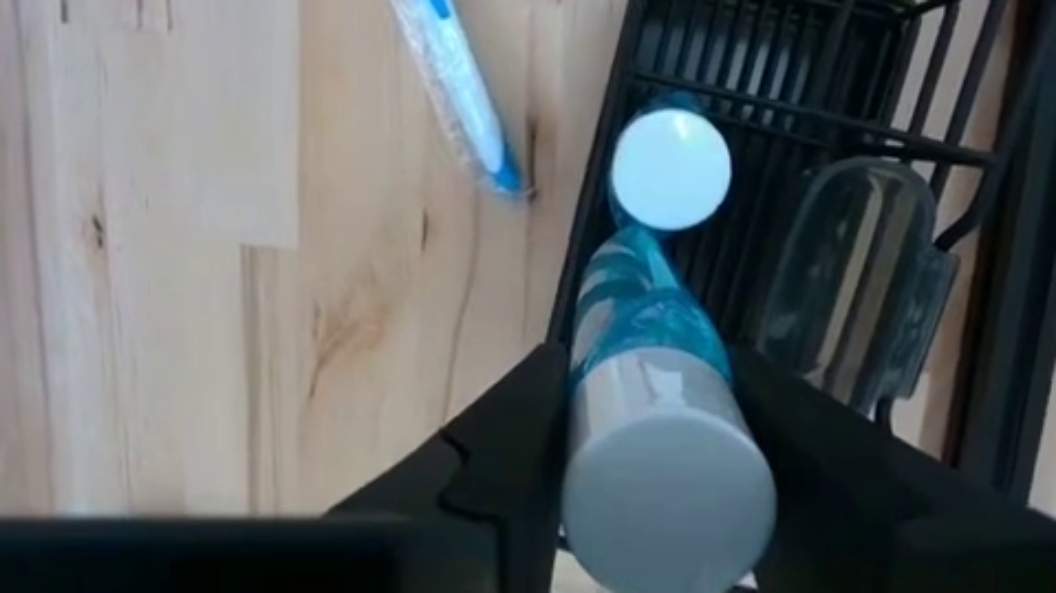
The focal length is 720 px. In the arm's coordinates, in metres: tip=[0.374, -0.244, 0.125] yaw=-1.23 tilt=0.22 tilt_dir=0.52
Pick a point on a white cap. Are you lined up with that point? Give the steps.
White cap: at (666, 481)
Spot straight below the gripper: (645, 372)
Offset right in the image ≈ 0.000 m
Offset up in the image ≈ 0.000 m
Image right, in the arm's axes = (cos(yaw), sin(yaw)) = (cos(-1.23), sin(-1.23)) = (0.334, -0.942)
Image up, in the arm's axes = (-sin(yaw), cos(yaw)) = (0.942, 0.334)
Move = offset right * image right + offset up * image up = 0.000 * (0.334, -0.942) + 0.000 * (0.942, 0.334) = (0.000, 0.000) m
Goal = tip + move = (0.374, -0.244) + (0.000, 0.000) = (0.374, -0.244) m
Distance to move = sqrt(0.000^2 + 0.000^2) = 0.000 m
Lined up (within 0.02 m)? 0.000 < 0.02, so yes
